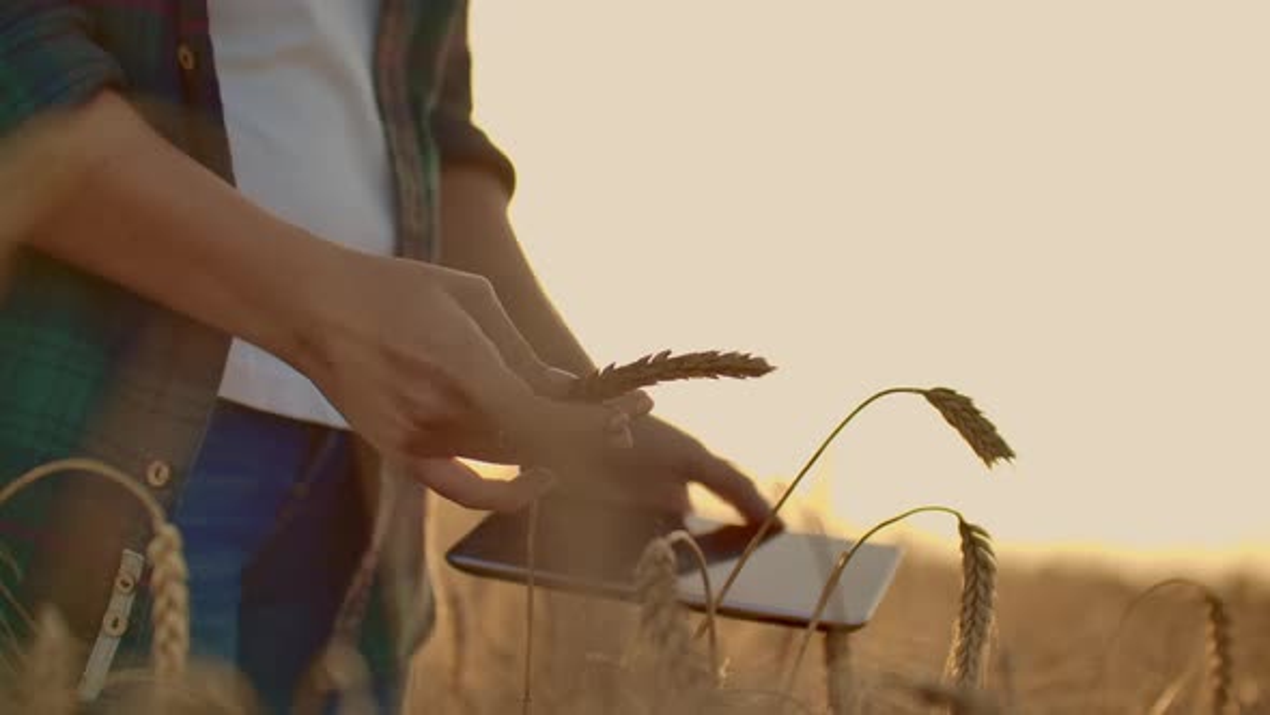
- How long is the tablet, as best you can tell? Report lengths in m. Format: JSON
- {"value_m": 0.23}
